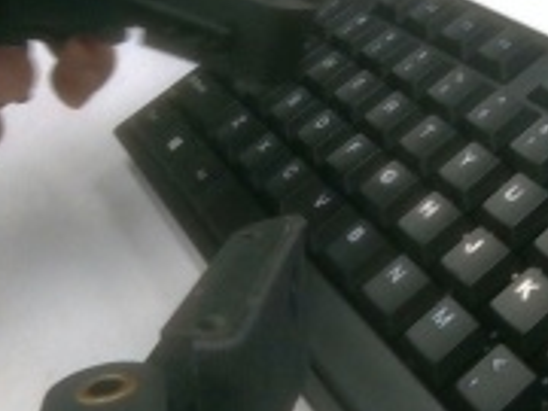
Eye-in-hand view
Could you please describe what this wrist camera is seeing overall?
A black keyboard with pale lettering lies at an angle on a white surface. Dark gripper parts reach in from the top left and the bottom of the view, and what look like blurry fingertips show at the upper left edge. The picture is slightly blurred.
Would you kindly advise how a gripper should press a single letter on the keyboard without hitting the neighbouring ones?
Press straight down gently with one narrow fingertip.
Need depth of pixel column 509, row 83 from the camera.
195 mm
